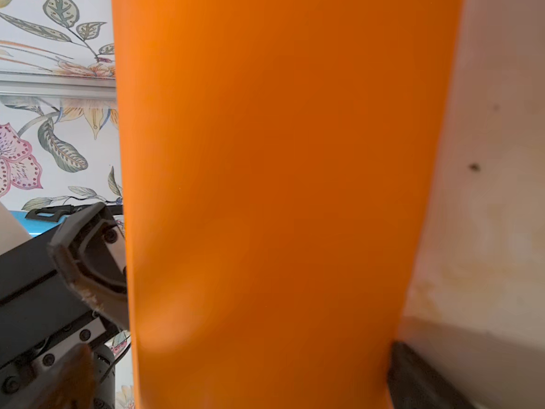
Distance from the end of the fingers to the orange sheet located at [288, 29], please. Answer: about 87 millimeters
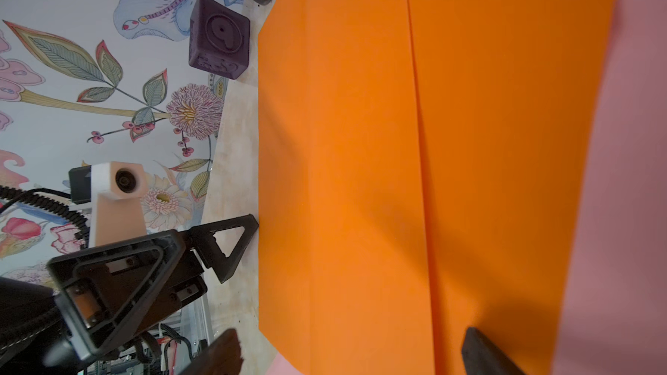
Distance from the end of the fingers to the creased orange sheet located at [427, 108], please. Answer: about 97 millimeters
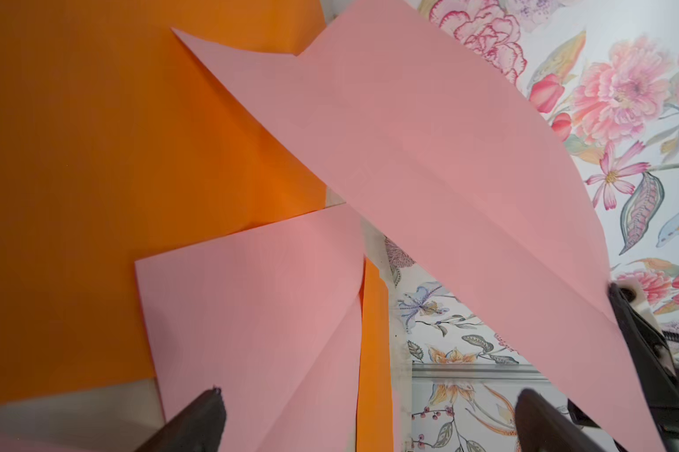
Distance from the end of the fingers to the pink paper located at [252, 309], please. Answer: about 87 millimeters
